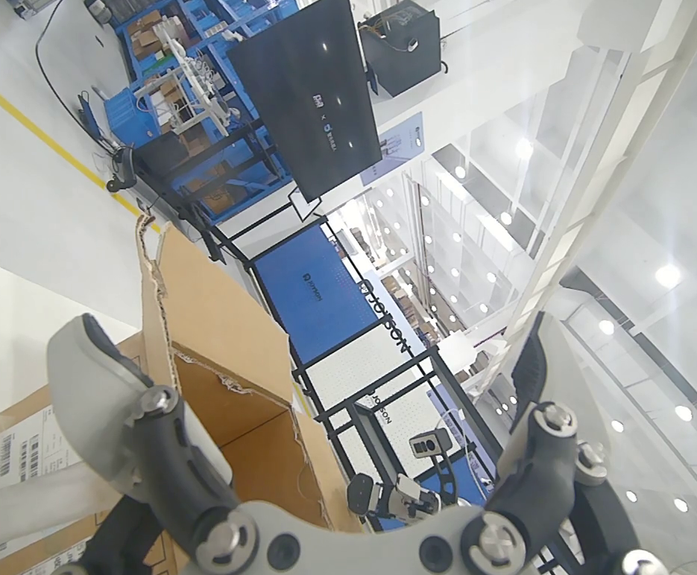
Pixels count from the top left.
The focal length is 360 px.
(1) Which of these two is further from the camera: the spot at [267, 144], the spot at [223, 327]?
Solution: The spot at [267, 144]
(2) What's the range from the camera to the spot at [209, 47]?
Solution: ~4.04 m
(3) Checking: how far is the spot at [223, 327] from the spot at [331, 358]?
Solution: ~3.37 m
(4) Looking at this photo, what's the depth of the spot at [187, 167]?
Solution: ~2.64 m
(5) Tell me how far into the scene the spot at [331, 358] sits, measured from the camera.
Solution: ~3.70 m
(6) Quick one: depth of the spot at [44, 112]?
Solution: ~1.93 m
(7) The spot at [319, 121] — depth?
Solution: ~2.79 m
